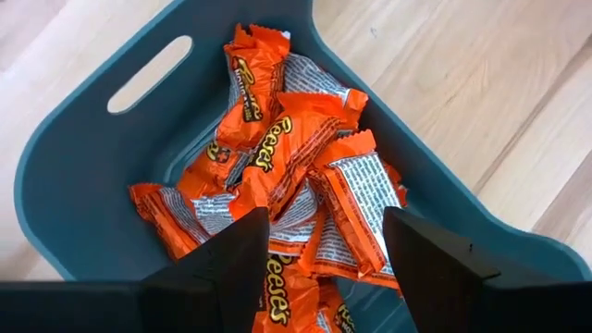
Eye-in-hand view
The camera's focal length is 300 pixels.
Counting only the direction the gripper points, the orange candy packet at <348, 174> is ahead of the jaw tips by 0.030 m.
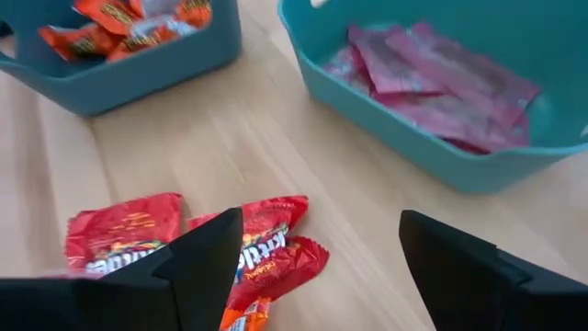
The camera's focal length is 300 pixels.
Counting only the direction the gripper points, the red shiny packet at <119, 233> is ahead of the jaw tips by 0.085 m.
